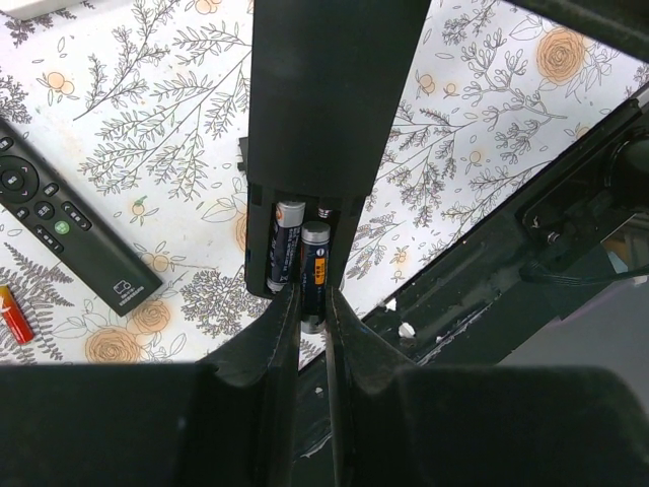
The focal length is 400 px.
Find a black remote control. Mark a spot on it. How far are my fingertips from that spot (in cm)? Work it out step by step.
Where the fingertips would meet: at (312, 295), depth ~ 14.9 cm
Black remote control: at (34, 192), depth ~ 25.2 cm
Forward = object depth - fingertip depth = 25.2 - 14.9 = 10.3 cm
Right of the fingertips ~ -17.9 cm
Down from the fingertips ~ -5.3 cm
Total distance = sqrt(forward**2 + right**2 + down**2) = sqrt(10.3**2 + (-17.9)**2 + (-5.3)**2) = 21.3 cm
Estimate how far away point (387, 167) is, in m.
0.30
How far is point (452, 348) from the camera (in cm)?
34.6
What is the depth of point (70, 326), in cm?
29.2
